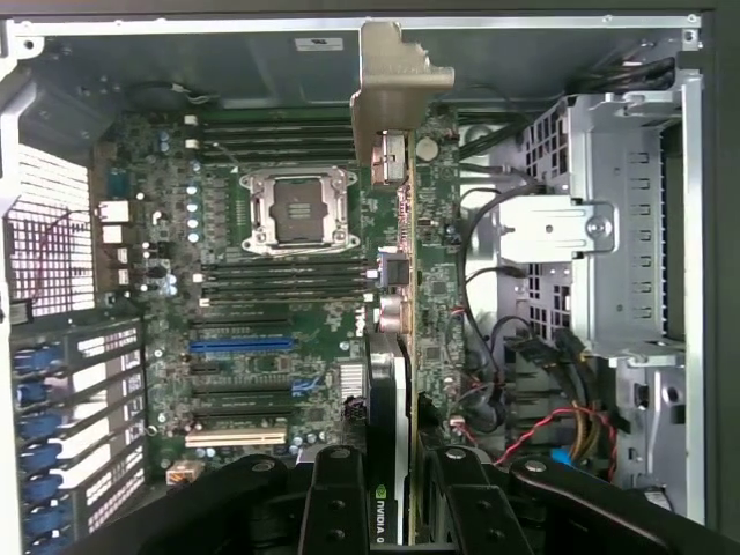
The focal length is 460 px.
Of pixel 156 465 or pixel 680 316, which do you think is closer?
pixel 680 316

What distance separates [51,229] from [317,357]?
0.223 metres

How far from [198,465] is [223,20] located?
346mm

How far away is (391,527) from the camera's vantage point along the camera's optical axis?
131mm

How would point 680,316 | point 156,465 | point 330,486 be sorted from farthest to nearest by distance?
point 156,465, point 680,316, point 330,486

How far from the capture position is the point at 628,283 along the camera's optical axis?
334mm

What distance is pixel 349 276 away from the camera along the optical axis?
403 mm

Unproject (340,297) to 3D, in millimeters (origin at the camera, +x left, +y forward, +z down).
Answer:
(25, 404, 13)

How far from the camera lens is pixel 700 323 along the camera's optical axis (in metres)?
0.268

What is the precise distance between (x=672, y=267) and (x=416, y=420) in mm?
292

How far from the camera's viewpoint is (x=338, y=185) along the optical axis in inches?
15.70

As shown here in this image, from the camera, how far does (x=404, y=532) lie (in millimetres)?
130

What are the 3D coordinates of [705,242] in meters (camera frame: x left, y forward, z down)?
(-0.200, 0.267, -0.024)

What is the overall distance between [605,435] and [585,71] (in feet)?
0.891

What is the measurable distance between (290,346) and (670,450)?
294 millimetres

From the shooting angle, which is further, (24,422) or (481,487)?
(24,422)

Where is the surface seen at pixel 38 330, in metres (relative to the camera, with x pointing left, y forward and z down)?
(0.210, 0.287, 0.030)

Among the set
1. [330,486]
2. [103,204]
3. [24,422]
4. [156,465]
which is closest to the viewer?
[330,486]

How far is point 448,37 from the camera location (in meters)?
0.269

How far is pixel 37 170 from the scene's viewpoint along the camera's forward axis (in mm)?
298

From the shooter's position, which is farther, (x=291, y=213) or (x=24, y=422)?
(x=291, y=213)

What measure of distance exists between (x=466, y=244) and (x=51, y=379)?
0.324 meters

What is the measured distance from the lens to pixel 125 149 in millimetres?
388
